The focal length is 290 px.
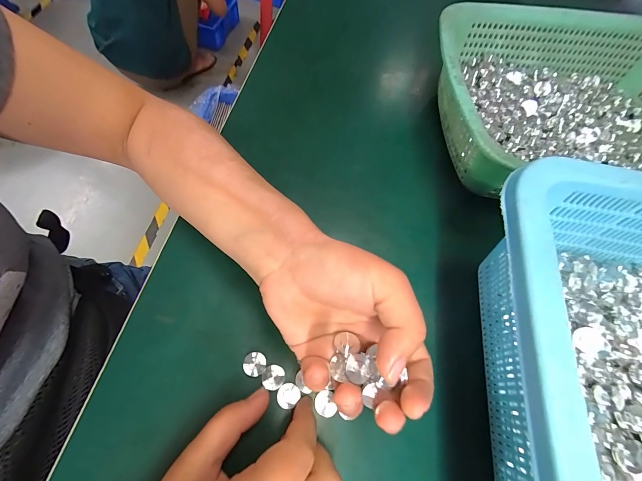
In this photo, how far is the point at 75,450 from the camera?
0.189 meters

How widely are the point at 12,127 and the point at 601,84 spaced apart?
574 mm

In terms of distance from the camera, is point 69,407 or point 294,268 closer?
point 294,268

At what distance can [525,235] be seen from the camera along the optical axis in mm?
155

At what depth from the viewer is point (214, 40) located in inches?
61.19

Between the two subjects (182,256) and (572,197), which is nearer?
(572,197)

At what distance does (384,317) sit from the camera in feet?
0.465

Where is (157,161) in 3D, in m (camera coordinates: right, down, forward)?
(-0.120, -0.058, 0.215)

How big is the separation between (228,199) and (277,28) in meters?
1.442

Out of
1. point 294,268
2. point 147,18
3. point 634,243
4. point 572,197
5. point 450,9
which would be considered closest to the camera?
point 294,268

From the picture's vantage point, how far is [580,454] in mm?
109

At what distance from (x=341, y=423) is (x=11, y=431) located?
0.816 feet

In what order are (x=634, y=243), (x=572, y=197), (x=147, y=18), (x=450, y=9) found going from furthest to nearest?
(x=147, y=18) > (x=450, y=9) > (x=634, y=243) > (x=572, y=197)

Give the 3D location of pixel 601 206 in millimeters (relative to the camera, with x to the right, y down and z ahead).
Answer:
(181, -22, 188)

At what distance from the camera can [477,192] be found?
279 mm

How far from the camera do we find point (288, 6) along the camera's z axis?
1259mm

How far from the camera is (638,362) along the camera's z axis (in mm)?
190

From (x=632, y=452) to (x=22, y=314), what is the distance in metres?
0.424

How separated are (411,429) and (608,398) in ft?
0.392

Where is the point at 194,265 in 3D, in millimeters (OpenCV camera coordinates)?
(-101, 20, 231)

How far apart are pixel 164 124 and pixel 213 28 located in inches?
67.14

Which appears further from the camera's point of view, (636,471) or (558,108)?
(558,108)

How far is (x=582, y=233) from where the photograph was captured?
0.689 feet
